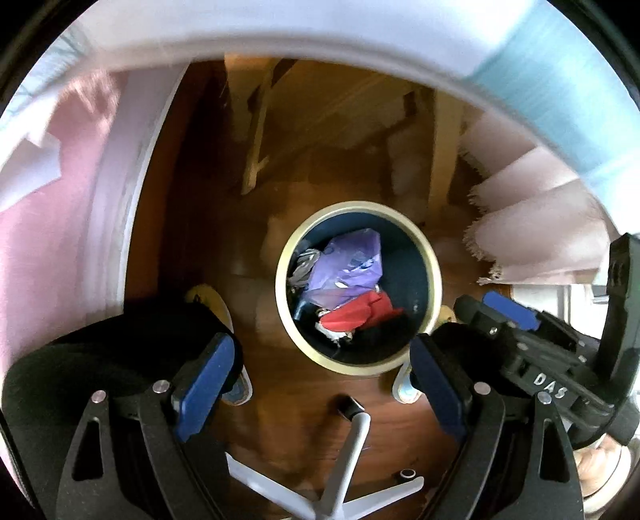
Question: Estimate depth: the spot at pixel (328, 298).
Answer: 37.8 centimeters or so.

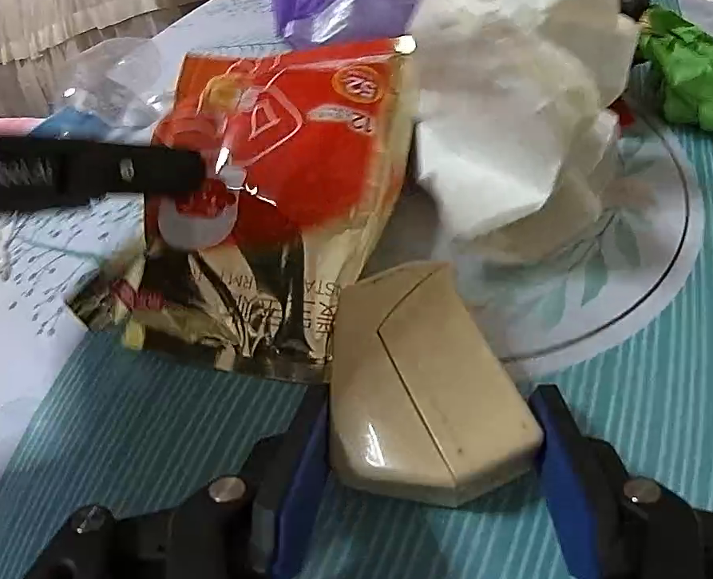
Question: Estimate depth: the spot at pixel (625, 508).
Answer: 6.6 centimeters or so.

